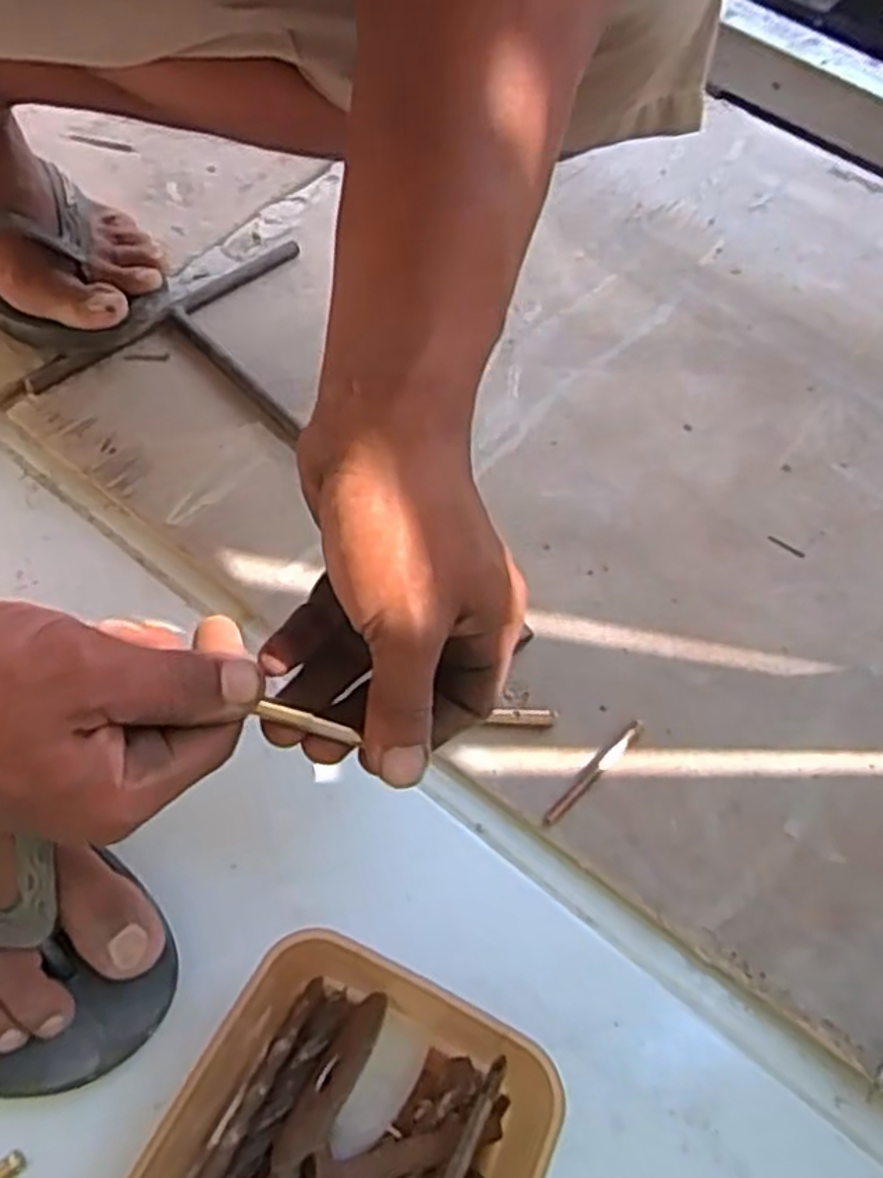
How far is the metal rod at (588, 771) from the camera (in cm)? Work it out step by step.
Edges: (639, 724), (540, 825)
Physical size ≈ 6.8 cm
Size in the image = sqrt((639 - 540)^2 + (825 - 724)^2) = 141 px
Focal length ≈ 880 px
Distance from the camera = focal length * physical size / size in the image = 880 * 6.8 / 141 = 42.4 cm
